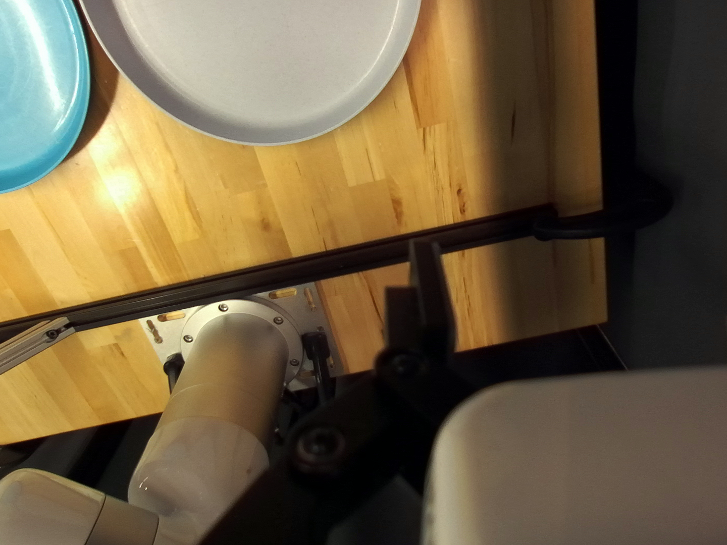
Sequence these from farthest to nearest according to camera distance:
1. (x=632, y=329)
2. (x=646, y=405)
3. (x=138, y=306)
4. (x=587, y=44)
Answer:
(x=632, y=329) → (x=138, y=306) → (x=587, y=44) → (x=646, y=405)

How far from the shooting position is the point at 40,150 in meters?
0.462

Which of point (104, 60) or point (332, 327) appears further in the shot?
point (332, 327)

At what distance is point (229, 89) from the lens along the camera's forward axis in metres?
0.440

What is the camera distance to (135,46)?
421 mm

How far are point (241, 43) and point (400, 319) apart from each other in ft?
1.221

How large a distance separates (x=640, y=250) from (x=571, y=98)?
0.251 m

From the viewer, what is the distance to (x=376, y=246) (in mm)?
515

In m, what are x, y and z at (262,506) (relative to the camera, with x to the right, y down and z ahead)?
(-0.016, 0.037, 0.086)

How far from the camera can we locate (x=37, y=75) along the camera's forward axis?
43.5cm

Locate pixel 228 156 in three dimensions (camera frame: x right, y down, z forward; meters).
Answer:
(-0.118, -0.102, 0.472)

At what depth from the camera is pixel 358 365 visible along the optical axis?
59.0 centimetres

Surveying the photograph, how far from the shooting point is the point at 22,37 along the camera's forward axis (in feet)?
1.381

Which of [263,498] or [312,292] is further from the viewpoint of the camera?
[312,292]

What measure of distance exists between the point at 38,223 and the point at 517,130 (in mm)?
445

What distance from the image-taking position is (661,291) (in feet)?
1.947

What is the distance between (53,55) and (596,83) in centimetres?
44.0

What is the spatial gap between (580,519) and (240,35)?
0.436 meters

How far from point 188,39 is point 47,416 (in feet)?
1.522

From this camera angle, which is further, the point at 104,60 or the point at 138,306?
the point at 138,306

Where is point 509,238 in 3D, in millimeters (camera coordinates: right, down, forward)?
(138, -32, 505)

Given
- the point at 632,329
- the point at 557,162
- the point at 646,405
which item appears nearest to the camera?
the point at 646,405

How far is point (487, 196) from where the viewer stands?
0.493 metres
